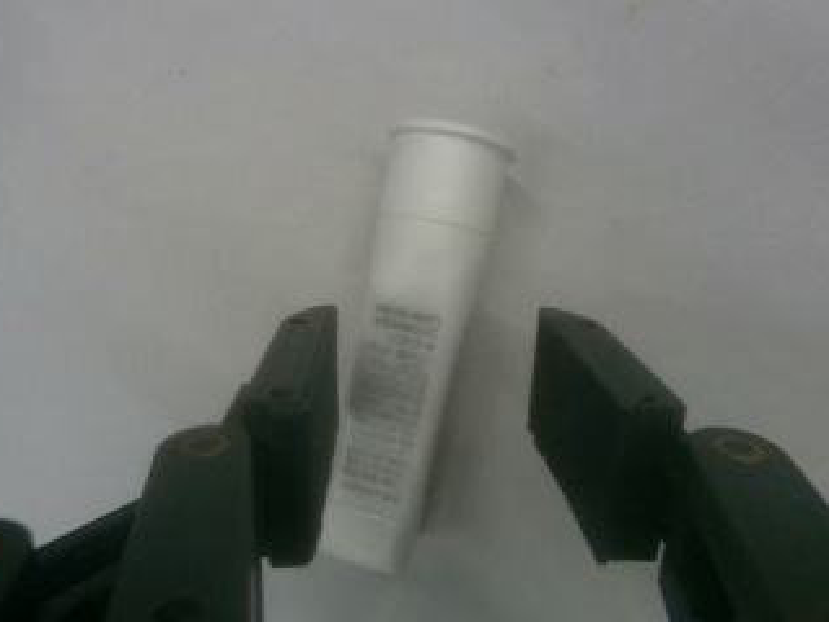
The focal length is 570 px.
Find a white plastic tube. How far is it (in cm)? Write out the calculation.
Location: (449, 159)
Opposite edges: (347, 559), (457, 124)
Size in the image = √((457 − 347)² + (559 − 124)²) = 449 px
Actual size ≈ 8.8 cm
Distance from the camera = focal length × actual size ÷ size in the image = 570 × 8.8 ÷ 449 = 11.2 cm
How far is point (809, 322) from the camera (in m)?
0.11
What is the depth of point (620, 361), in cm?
7.7
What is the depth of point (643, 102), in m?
0.12
